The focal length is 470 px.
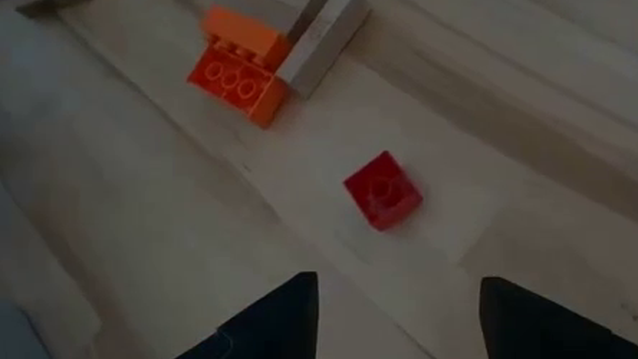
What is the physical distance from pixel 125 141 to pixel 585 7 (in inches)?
13.02

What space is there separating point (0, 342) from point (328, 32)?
29.4 centimetres

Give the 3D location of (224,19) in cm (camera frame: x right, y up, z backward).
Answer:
(-6.3, 10.8, -32.9)

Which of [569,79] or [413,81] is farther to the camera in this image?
[413,81]

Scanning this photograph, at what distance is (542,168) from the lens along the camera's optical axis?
0.812 ft

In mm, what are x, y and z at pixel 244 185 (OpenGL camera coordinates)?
(-49, -5, -320)

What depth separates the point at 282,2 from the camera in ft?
1.09

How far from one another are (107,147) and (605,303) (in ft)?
1.18

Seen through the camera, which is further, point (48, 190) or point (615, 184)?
point (48, 190)

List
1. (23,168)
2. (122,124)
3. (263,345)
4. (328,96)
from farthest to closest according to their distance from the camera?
1. (23,168)
2. (122,124)
3. (328,96)
4. (263,345)

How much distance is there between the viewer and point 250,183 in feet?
1.05

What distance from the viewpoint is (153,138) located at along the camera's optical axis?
0.36 meters

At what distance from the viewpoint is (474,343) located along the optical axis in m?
0.23

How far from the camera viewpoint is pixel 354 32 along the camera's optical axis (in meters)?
0.32

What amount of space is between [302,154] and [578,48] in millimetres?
177

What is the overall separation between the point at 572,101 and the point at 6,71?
0.48 metres

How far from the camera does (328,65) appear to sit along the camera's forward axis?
31.7 centimetres

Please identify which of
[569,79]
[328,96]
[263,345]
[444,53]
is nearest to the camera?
[263,345]

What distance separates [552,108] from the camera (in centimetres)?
25.5

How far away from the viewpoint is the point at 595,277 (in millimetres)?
221

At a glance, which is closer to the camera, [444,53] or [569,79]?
[569,79]

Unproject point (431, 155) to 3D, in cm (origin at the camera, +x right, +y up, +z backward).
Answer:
(6.8, 1.4, -27.5)

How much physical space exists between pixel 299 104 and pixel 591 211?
0.19 metres
